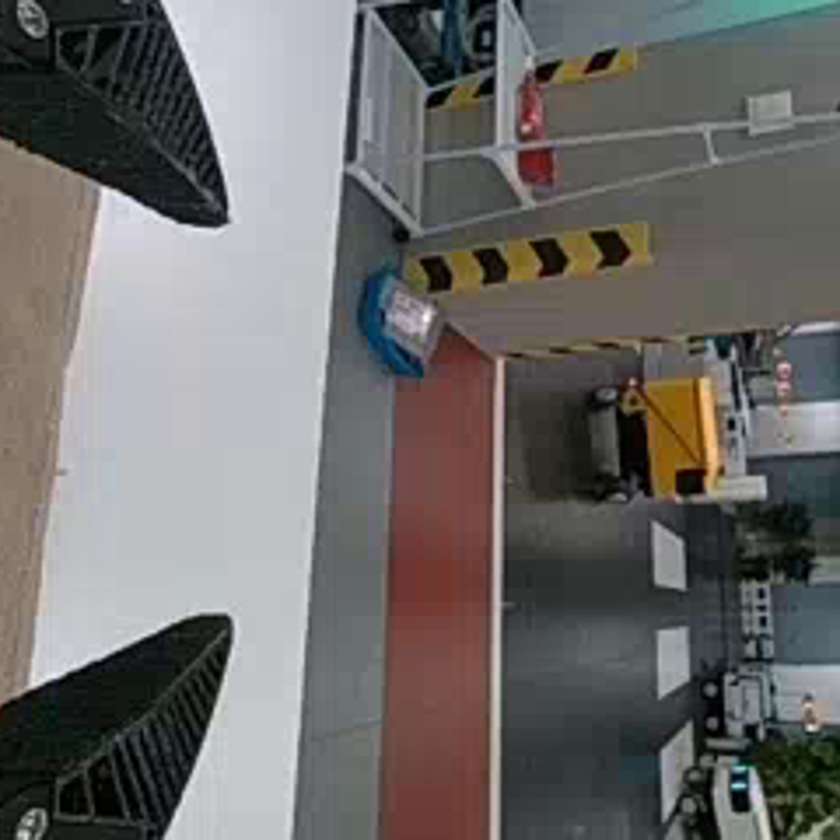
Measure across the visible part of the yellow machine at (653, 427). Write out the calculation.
True size: about 69.5 cm
Edge pixels: (650, 384), (660, 496)
Size in pixels = sqrt((660 - 650)^2 + (496 - 384)^2) = 112 px
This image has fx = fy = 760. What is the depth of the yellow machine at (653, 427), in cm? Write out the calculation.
Distance = focal length * true size / size in pixels = 760 * 69.5 / 112 = 471.6 cm
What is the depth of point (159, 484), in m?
0.40
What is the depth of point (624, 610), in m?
5.33
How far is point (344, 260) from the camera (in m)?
2.15
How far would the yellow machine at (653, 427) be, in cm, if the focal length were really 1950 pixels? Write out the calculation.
Distance = focal length * true size / size in pixels = 1950 * 69.5 / 112 = 1210.0 cm
